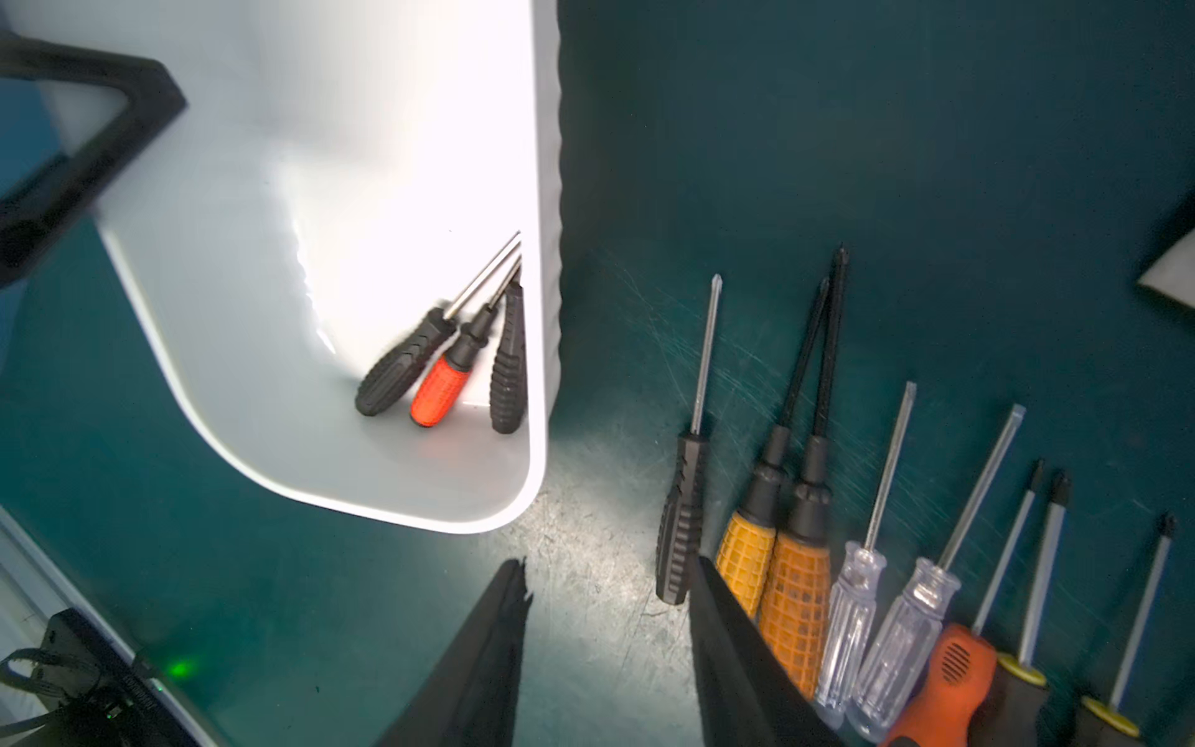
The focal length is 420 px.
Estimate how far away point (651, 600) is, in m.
0.212
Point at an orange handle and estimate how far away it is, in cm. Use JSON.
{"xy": [442, 387], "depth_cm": 20.6}
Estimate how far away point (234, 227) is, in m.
0.188
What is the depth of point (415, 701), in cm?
6.1
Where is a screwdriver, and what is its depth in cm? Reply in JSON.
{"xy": [678, 540], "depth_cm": 19.0}
